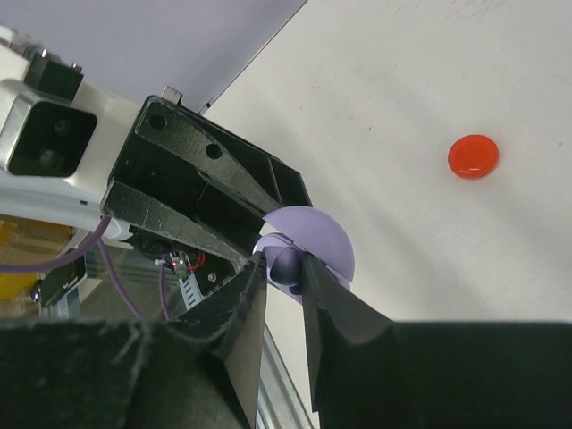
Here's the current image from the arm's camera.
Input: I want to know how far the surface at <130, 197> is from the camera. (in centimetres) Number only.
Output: 18.8
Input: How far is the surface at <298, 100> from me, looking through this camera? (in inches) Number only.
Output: 21.7
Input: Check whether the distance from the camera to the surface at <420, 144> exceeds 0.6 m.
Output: No
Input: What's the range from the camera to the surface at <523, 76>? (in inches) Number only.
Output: 14.8
